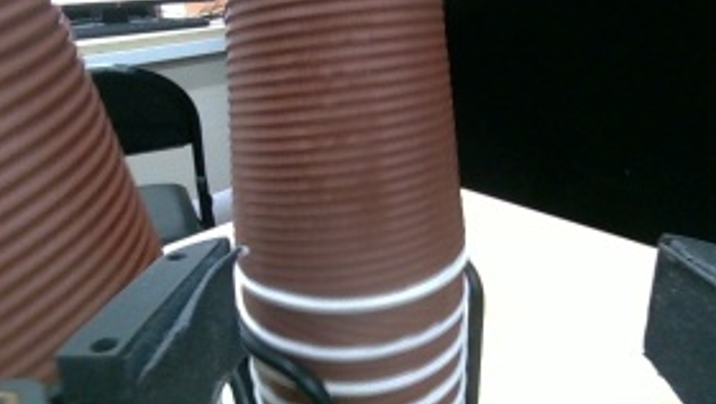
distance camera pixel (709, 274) Around 8.0 cm.
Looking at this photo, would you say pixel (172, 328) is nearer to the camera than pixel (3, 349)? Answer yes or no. Yes.
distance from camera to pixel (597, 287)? Around 43.5 cm.
